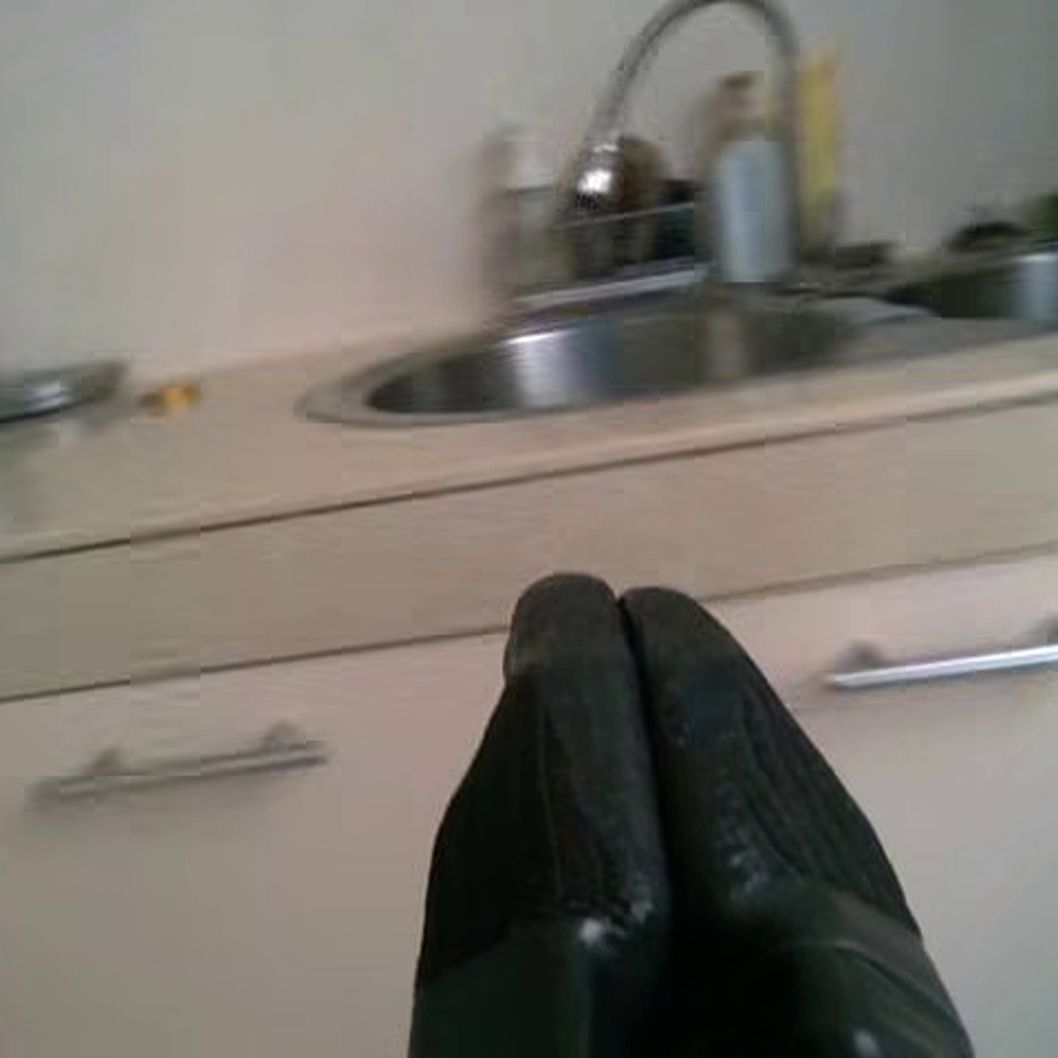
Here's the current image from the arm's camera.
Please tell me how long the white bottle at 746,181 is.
7.2 in.
